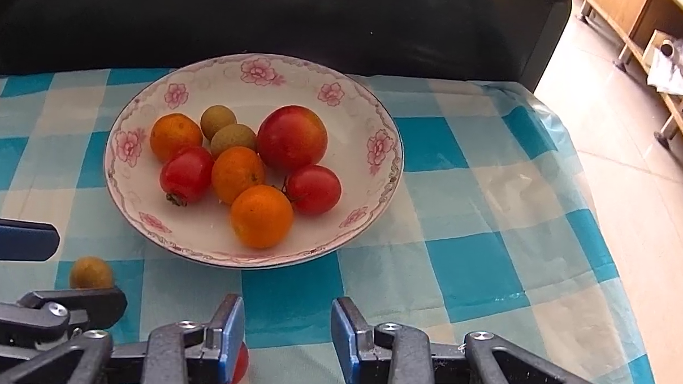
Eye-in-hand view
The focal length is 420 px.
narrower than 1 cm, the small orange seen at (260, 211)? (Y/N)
N.
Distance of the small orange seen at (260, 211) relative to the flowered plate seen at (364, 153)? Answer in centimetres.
About 9.3 cm.
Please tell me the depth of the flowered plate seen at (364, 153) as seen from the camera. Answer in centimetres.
About 27.2 cm.
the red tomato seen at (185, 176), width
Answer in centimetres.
About 3.3 cm.
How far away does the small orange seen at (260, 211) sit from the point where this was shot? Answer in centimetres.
About 21.6 cm.
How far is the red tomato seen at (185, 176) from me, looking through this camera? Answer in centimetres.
About 23.6 cm.
